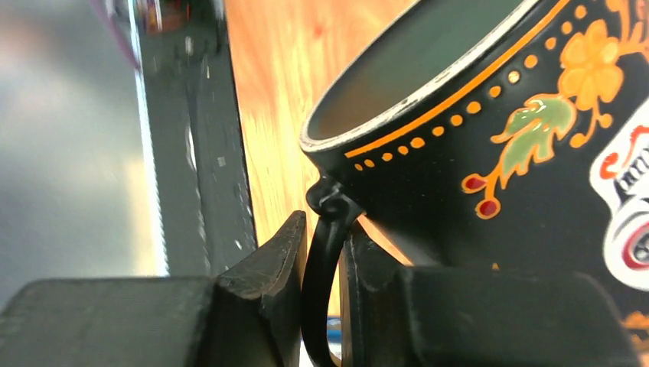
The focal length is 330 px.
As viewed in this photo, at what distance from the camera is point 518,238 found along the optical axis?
8.1cm

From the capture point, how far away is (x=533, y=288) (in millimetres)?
34

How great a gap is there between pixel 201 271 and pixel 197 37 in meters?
0.302

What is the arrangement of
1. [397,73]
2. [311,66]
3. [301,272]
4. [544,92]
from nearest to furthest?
[544,92] < [301,272] < [397,73] < [311,66]

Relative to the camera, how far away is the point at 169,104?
426 mm

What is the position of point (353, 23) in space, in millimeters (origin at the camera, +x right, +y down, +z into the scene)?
(40, -199, 410)

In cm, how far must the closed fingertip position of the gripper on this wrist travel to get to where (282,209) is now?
26.0

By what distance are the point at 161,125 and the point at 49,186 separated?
0.581 ft

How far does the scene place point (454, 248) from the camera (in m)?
0.088

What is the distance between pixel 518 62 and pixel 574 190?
3.5 cm

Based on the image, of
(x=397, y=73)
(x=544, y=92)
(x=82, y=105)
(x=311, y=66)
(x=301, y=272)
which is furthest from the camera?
(x=82, y=105)

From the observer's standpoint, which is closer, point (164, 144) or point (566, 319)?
point (566, 319)

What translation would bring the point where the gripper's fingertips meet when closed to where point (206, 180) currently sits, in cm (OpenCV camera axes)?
(-14.0, -2.0, 26.6)

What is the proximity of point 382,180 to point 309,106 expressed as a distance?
33.7 centimetres

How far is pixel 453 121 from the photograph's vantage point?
72mm

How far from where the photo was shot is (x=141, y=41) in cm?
43.7

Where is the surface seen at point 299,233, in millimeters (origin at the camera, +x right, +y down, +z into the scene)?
(-8, 18, 115)

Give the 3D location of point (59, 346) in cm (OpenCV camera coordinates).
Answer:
(-2.5, 1.6, 3.1)

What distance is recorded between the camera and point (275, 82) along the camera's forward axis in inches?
16.41

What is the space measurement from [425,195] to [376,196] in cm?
1.4

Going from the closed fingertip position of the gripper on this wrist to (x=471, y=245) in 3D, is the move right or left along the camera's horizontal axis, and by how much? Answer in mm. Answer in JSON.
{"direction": "right", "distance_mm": 45}

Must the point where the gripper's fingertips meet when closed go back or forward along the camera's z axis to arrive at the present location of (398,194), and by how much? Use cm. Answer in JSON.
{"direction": "back", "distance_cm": 6.4}

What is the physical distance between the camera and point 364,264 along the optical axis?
0.286 feet

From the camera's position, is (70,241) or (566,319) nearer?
(566,319)

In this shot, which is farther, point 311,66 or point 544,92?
point 311,66

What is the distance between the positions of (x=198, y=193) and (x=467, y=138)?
0.389 meters

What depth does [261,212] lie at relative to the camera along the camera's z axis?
0.408 metres
